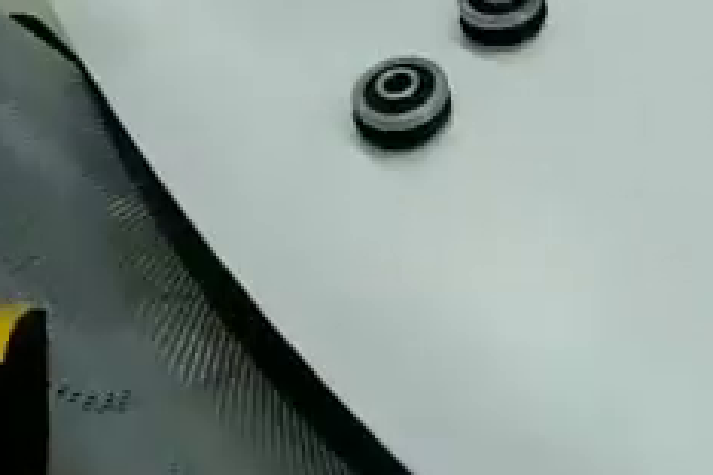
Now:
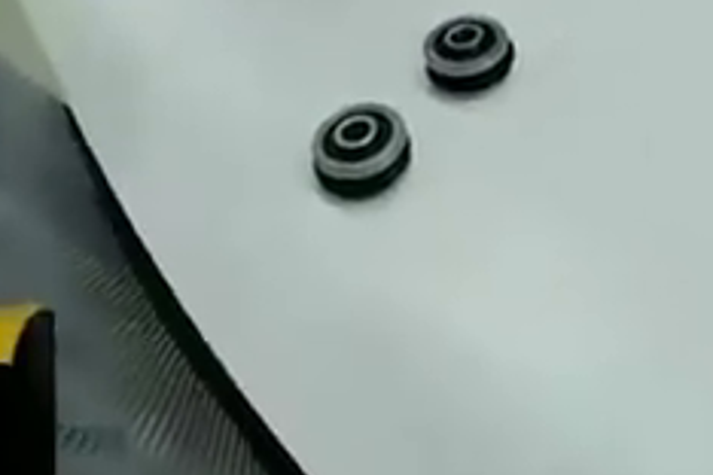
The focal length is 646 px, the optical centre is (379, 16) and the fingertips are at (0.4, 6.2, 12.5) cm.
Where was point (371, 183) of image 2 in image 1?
[412, 135]
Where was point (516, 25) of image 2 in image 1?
out of view
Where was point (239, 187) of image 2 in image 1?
[273, 140]
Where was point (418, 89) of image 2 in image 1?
[453, 42]
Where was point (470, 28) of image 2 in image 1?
out of view
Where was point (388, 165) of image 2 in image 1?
[429, 118]
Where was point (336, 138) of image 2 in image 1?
[378, 89]
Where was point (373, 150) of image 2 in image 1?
[414, 103]
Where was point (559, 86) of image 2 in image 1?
[586, 48]
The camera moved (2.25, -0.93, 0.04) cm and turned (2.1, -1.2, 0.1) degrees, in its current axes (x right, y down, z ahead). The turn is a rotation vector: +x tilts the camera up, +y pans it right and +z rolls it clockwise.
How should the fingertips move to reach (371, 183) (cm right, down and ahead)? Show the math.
In image 1: (412, 135)
Lens distortion: small
With the camera's turn undone = (412, 135) rotated by (-2.1, 1.2, -0.1) degrees = (426, 160)
Disparity in x = 426 - 371 = 55 px
Pixels from centre = 426 - 379 = 47 px
Depth = (focal length · move right - pixels from centre · move ahead) / disparity = (646 · 2.25 - 47 · 0.04) / 55 = (1453.5 - 1.88) / 55 = 1451.62 / 55 = 26.4 cm
Right of the camera ≈ -0.3 cm
Down from the camera ≈ 7.0 cm
From the fingertips = (right, down, depth) - fingertips = (-0.3, 7.0, 26.4) - (0.4, 6.2, 12.5) = (-0.7, 0.8, 13.9) cm
Is that point where the fingertips would close? no
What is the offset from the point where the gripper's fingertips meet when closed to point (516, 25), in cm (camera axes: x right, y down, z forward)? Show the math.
In image 1: out of view, so can't triangulate
Depth ≈ 34.0 cm
Right of the camera = (x - centre x) · depth / focal length = (516 - 379) · 34.0 / 646 = 7.2 cm
Down from the camera = (y - centre y) · depth / focal length = (25 - 16) · 34.0 / 646 = 0.5 cm
From the fingertips = (right, down, depth) - fingertips = (7.2, 0.5, 34.0) - (0.4, 6.2, 12.5) = (6.8, -5.7, 21.5) cm
Is that point where the fingertips would close? no
